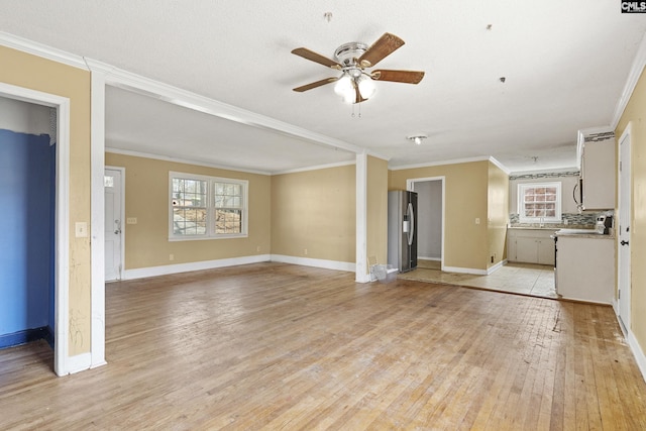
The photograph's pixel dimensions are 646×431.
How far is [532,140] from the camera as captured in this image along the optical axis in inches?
207

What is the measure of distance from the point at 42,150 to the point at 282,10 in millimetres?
2852

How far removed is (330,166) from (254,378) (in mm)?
5814

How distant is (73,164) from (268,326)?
2.36 meters

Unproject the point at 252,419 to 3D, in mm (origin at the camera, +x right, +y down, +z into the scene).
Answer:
(-421, 1225, 1924)

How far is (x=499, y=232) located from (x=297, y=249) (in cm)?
494

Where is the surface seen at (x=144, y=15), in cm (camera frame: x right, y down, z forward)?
(-114, -127, 204)

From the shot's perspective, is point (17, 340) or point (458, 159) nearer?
point (17, 340)

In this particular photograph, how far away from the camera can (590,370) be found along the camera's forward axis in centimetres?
254

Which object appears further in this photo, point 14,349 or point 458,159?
point 458,159

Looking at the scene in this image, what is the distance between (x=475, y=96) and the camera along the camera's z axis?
3.36 m

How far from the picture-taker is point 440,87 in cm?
313

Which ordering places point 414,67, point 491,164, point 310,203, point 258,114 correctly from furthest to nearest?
point 310,203 > point 491,164 > point 258,114 > point 414,67

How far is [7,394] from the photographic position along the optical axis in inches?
86.2

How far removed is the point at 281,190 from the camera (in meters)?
8.72

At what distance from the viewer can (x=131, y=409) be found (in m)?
2.03

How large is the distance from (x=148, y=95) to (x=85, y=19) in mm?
1043

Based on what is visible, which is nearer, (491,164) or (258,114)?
(258,114)

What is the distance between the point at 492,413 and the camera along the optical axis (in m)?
2.00

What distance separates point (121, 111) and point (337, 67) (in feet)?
9.88

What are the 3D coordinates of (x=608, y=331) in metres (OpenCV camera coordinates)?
(3.05, 1.24, 3.42)

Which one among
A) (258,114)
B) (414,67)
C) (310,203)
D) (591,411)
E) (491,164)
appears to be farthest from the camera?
(310,203)

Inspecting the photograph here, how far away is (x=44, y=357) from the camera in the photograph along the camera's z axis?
9.08 ft
